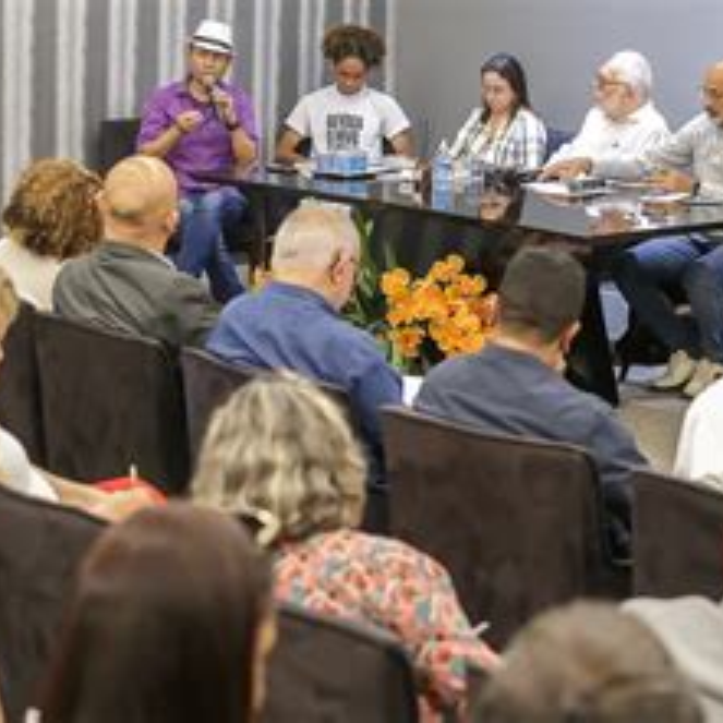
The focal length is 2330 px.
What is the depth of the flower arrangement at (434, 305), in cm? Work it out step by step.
Endpoints: (384, 326), (491, 294)
Real size ≈ 28.7 cm
Size in pixels = √((491 - 384)² + (326 - 294)²) = 112 px
Depth = focal length × real size / size in pixels = 2330 × 28.7 / 112 = 597.1 cm
